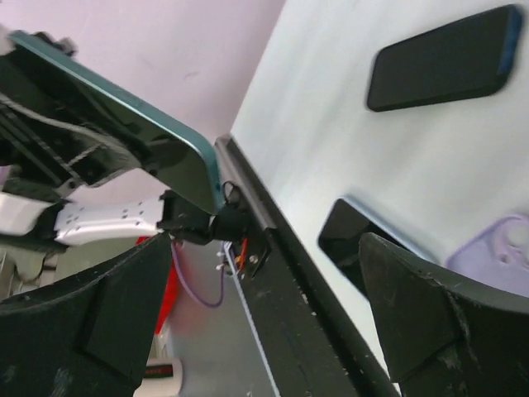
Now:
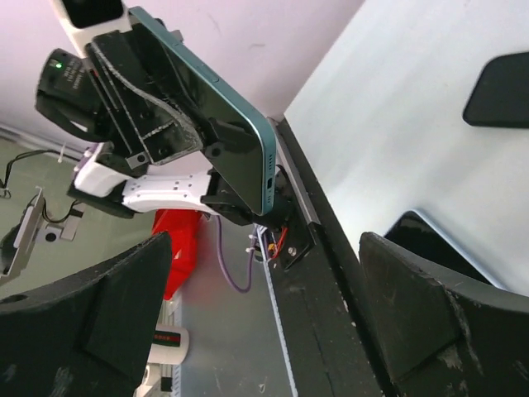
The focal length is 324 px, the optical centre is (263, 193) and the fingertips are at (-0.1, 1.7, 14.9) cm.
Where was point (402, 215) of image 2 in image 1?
[334, 204]
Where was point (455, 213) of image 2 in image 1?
[375, 193]
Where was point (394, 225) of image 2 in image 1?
[329, 215]
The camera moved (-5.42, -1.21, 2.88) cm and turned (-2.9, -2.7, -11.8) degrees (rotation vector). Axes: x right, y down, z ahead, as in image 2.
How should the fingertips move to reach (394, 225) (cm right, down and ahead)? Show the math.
Same point in image 1: (329, 215)
Lens distortion: small
Corrected for the turn = (329, 215) rotated by (2.9, 2.7, 11.8) degrees = (340, 214)
Parallax in x = 340 - 394 = -54 px
Pixels from centre = 340 - 263 = 77 px
Depth = (focal length * move right - pixels from centre * move ahead) / parallax = (324 * (-5.42) - 77 * 2.88) / (-54) = (-1756.08 - 221.76) / (-54) = -1977.84 / (-54) = 36.6 cm
Right of the camera: about 15.1 cm
Down from the camera: about 3.7 cm
Offset = (right, down, depth) - fingertips = (15.1, 3.7, 36.6) - (-0.1, 1.7, 14.9) = (15.2, 2.0, 21.7) cm
Would the fingertips close on that exact spot? no
